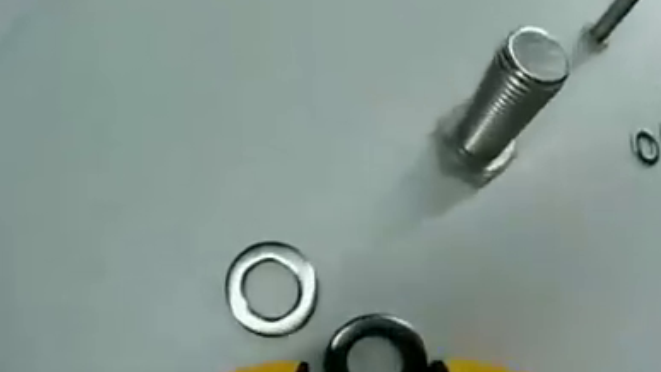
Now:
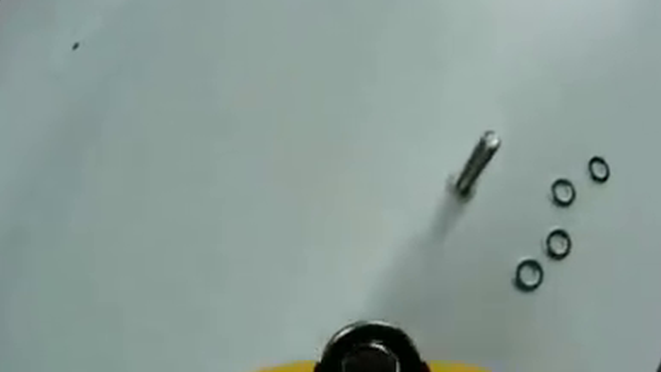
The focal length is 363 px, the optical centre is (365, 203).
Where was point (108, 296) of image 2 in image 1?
[154, 30]
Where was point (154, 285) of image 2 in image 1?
[219, 22]
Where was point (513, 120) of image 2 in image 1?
[641, 20]
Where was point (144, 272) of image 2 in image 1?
[213, 9]
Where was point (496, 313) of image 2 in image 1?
[612, 171]
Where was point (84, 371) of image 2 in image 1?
[78, 112]
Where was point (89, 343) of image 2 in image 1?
[102, 80]
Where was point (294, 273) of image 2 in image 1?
[402, 41]
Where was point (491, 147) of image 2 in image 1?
out of view
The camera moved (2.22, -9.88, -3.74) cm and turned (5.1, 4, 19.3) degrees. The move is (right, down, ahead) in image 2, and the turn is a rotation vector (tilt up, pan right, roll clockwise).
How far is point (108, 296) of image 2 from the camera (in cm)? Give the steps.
Same point in image 1: (154, 30)
Lens distortion: too large to triangulate
Depth ≈ 19.4 cm
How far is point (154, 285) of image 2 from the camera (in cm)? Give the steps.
Same point in image 1: (219, 22)
Lens distortion: too large to triangulate
Depth ≈ 19.6 cm
